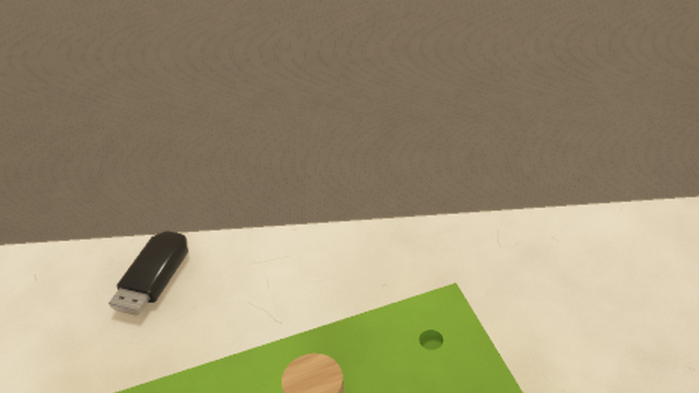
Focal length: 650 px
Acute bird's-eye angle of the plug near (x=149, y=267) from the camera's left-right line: 72°
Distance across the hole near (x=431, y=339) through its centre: 9 mm
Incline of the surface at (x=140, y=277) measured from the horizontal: 0°
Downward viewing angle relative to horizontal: 43°
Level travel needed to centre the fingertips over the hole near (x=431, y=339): 95 mm
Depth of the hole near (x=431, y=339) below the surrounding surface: 4 mm
